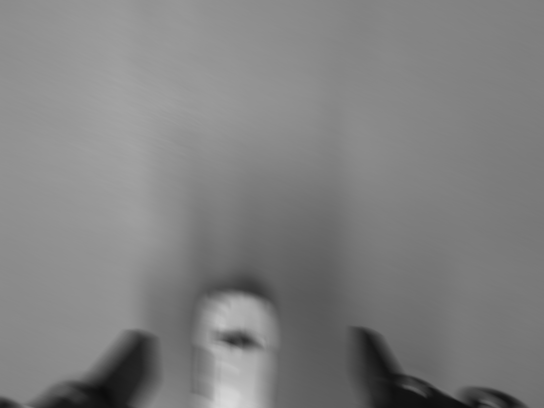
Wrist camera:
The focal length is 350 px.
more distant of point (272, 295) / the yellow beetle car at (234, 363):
point (272, 295)
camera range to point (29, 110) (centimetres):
21
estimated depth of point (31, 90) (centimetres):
21
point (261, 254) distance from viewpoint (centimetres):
24
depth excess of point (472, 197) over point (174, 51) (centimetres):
4
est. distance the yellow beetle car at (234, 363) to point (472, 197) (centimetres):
21
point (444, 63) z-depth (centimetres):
25
